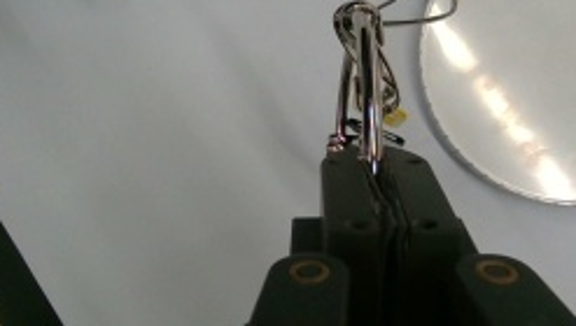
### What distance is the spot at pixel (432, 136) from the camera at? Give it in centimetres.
28.9 cm

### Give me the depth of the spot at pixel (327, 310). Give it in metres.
0.063 m

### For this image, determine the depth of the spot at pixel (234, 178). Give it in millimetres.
311 mm

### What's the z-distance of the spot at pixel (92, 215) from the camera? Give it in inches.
12.9 in

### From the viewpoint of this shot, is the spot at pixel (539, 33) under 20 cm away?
no

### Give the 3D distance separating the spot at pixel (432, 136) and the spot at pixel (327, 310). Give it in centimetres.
24.2 cm

